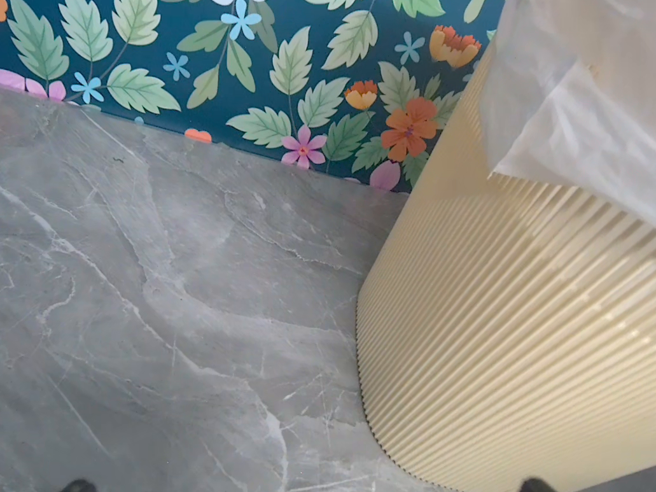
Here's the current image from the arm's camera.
Estimate the camera's range to pixel (x=448, y=293). No need to be exact. 0.25 m
From the camera, how far is pixel (x=60, y=146)? No need to be exact. 0.41 m
What's the distance to pixel (x=639, y=20) from the camera position? No need to be exact. 0.15 m
Looking from the camera, how much further away is pixel (x=125, y=52) than pixel (x=116, y=252)? No need to be exact. 0.10 m
